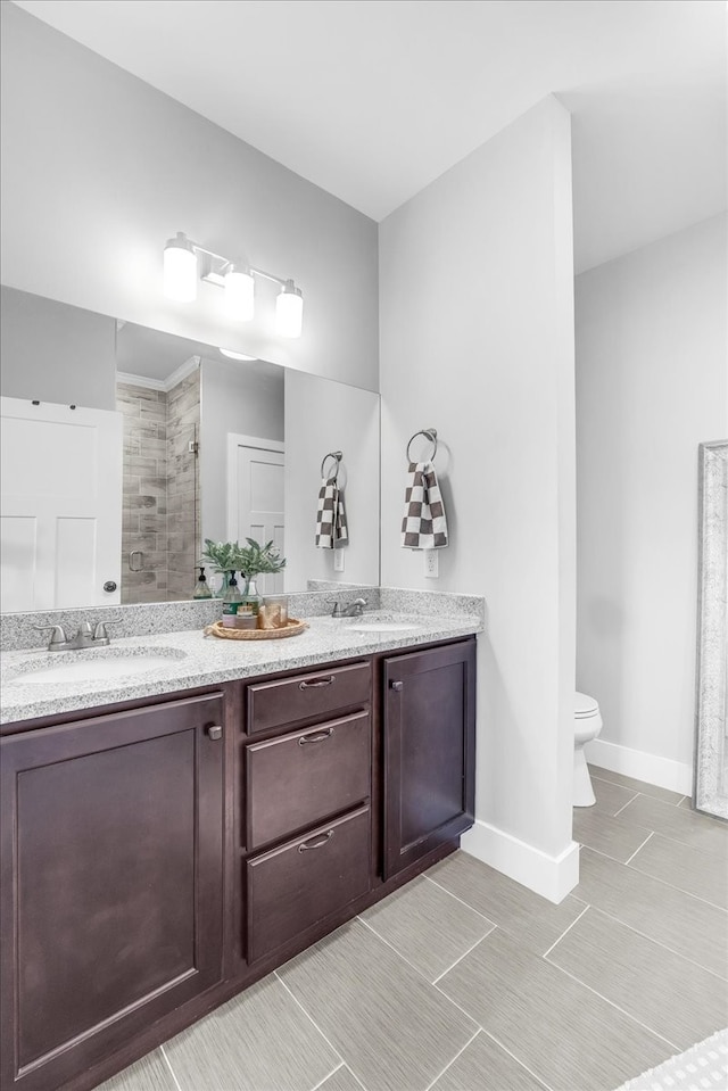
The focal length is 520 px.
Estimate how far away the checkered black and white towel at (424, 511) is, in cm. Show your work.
Edges: (425, 464), (424, 550)
Real size ≈ 36.1 cm
Size in pixels = √((425 − 424)² + (550 − 464)²) = 86 px
Distance = focal length × real size ÷ size in pixels = 520 × 36.1 ÷ 86 = 218.3 cm
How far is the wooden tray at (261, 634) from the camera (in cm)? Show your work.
Edges: (203, 633), (307, 628)
Real size ≈ 35.2 cm
Size in pixels = √((307 − 203)² + (633 − 628)²) = 104 px
Distance = focal length × real size ÷ size in pixels = 520 × 35.2 ÷ 104 = 176.0 cm
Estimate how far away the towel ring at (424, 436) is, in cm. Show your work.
Edges: (430, 428), (430, 461)
Real size ≈ 14.5 cm
Size in pixels = 461 − 428 = 33 px
Distance = focal length × real size ÷ size in pixels = 520 × 14.5 ÷ 33 = 228.5 cm
